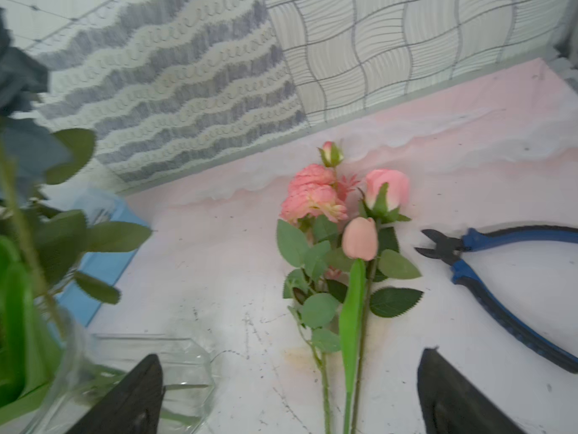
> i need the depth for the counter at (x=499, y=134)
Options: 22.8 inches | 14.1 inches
14.1 inches
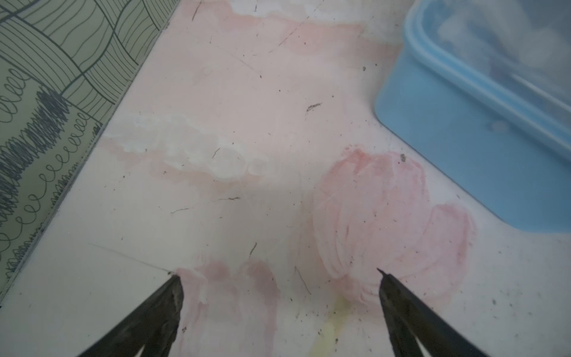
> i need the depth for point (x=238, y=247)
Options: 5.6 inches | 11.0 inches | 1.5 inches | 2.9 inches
5.6 inches
